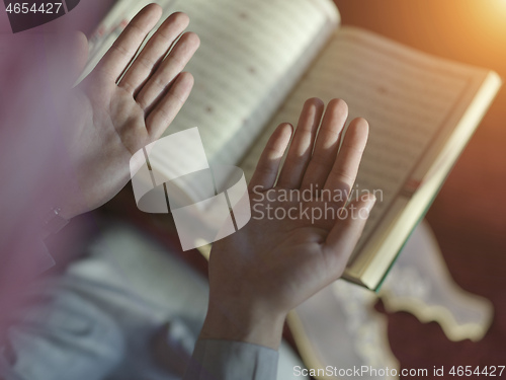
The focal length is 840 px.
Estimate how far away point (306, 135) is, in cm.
60.8
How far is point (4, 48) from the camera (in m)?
0.64
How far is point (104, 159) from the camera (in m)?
0.63
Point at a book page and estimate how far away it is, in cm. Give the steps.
Pixel: (388, 106)
Edge pixels: (288, 98), (458, 117)
Apparent size = sqrt((458 - 288)^2 + (117 - 98)^2) = 171 px
Physical size: about 14.5 cm
Distance from the camera = focal length * physical size / apparent size = 840 * 14.5 / 171 = 71.2 cm
